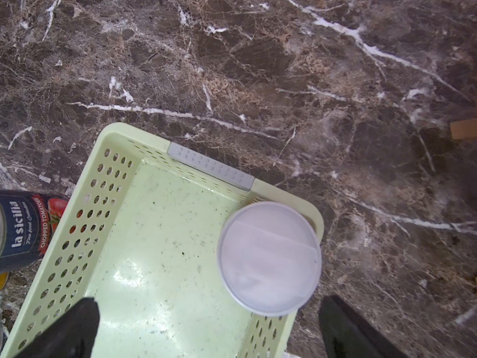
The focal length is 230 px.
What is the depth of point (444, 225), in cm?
25.1
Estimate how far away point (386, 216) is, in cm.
25.7
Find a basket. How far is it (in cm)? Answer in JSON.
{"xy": [132, 250], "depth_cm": 27.6}
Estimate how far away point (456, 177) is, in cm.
25.5
